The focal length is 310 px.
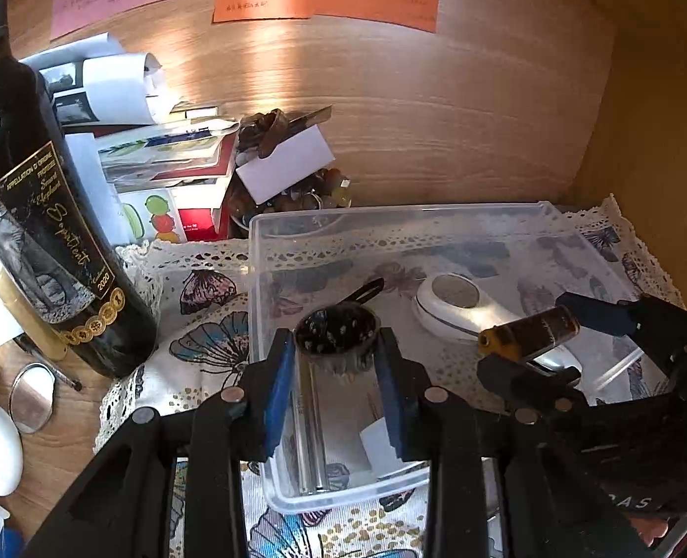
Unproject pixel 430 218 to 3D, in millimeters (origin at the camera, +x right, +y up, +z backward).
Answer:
(64, 44, -215)

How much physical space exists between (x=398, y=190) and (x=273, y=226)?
197 mm

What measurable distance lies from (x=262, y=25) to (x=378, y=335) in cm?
25.9

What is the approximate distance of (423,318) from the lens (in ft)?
0.662

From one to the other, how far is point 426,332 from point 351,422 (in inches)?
3.42

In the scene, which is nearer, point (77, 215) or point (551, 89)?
point (77, 215)

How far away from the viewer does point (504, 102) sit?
10.88 inches

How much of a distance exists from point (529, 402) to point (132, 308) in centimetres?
22.8

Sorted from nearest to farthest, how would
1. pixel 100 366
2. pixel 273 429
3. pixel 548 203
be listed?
pixel 273 429
pixel 100 366
pixel 548 203

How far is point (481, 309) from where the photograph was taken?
185 millimetres

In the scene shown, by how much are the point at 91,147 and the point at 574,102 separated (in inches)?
20.63

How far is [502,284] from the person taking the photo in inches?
10.07

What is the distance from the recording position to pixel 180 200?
177mm

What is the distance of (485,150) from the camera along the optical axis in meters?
0.321

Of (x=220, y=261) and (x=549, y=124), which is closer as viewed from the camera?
(x=220, y=261)

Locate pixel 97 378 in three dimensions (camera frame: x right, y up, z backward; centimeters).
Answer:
(-18.9, -8.1, -16.8)

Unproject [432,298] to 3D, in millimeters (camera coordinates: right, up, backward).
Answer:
(58, -13, -194)

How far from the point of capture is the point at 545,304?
0.239 meters

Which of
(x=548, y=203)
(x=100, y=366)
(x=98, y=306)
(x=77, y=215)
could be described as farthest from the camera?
(x=548, y=203)

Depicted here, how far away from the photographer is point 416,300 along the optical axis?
20.6 cm

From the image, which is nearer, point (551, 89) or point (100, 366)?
point (100, 366)

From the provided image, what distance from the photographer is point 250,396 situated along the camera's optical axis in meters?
0.078

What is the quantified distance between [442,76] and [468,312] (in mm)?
238
